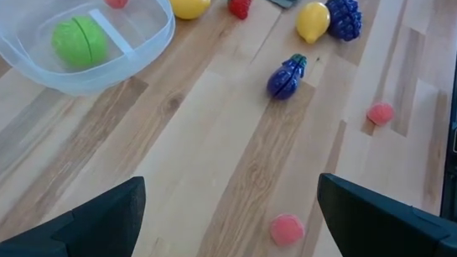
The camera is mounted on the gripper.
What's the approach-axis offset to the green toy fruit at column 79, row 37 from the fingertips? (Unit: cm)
18.9 centimetres
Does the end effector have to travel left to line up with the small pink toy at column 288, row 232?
No
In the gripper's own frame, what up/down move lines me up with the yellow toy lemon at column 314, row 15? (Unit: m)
Up by 0.088 metres
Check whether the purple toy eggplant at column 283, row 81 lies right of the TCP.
Yes
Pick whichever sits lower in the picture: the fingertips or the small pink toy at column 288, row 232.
The small pink toy at column 288, row 232
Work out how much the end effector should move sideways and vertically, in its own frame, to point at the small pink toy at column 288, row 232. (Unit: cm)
Right by 6.7 centimetres; down by 11.4 centimetres
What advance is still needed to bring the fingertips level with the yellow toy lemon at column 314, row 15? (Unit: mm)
295 millimetres
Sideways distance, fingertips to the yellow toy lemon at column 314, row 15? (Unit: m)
Right by 0.132 metres
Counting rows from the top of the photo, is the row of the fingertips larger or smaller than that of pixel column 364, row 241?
Smaller
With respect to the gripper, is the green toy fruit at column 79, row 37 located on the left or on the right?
Left
